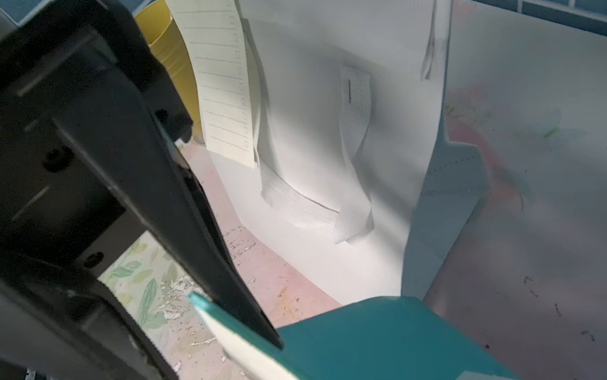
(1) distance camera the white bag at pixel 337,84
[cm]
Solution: 20.5 cm
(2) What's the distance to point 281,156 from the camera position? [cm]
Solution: 27.2 cm
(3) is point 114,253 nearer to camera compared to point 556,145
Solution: yes
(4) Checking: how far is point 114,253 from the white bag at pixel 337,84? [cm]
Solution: 13.7 cm
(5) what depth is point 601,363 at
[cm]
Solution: 24.5 cm
